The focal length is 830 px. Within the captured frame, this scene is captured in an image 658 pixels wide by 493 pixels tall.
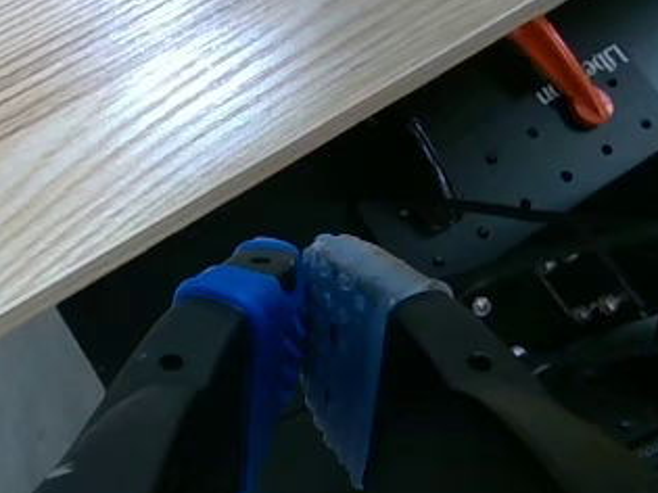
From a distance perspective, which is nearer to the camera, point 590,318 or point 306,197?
point 590,318

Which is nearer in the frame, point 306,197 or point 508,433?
point 508,433

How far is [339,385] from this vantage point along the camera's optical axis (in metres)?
0.12

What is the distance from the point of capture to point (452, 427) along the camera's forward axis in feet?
0.29

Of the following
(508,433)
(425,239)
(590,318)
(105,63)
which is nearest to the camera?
(508,433)

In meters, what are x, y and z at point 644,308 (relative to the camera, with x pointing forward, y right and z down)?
(0.393, 0.143, 0.028)

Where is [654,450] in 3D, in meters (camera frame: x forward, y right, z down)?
(0.371, 0.140, 0.088)

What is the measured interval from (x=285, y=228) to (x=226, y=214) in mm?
33

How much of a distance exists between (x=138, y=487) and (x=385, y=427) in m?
0.04

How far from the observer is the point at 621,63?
1.608 feet

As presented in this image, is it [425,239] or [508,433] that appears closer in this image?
[508,433]

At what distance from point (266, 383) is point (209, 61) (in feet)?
0.38

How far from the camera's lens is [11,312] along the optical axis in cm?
18.0

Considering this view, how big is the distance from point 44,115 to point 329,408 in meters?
0.11

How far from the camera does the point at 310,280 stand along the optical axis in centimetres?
12.2

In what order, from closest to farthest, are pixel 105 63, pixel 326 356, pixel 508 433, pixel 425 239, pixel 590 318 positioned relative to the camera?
pixel 508 433
pixel 326 356
pixel 105 63
pixel 590 318
pixel 425 239

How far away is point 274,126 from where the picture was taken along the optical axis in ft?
0.67

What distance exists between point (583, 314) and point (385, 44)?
0.24m

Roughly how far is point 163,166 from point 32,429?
746mm

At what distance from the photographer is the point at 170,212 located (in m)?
0.19

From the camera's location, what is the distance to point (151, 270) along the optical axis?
429mm

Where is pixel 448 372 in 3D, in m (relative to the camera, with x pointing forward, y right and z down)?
(0.089, 0.012, 0.013)

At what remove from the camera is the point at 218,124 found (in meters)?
0.20
